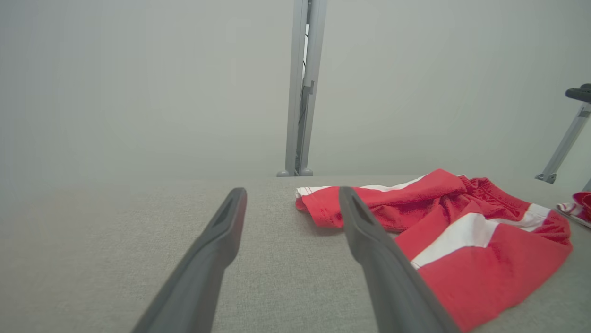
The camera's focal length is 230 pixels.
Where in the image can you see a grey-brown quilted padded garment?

I can't see the grey-brown quilted padded garment here.

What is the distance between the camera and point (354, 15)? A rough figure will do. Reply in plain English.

In camera coordinates, point (354, 15) has a depth of 587 millimeters.

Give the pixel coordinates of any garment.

(466, 233)

